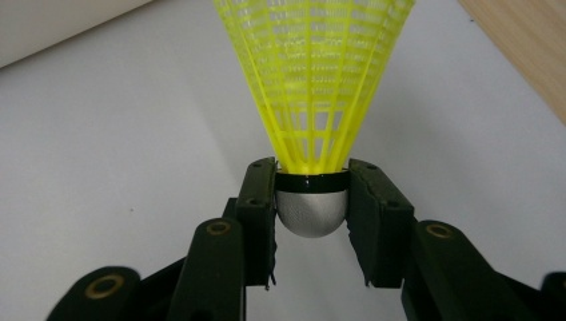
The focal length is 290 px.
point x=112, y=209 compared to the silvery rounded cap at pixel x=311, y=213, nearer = silvery rounded cap at pixel x=311, y=213
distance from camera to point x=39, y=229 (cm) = 17
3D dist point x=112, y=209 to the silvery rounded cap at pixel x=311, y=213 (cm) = 13
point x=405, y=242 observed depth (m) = 0.07
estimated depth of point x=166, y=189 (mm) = 169
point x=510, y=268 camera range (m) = 0.15
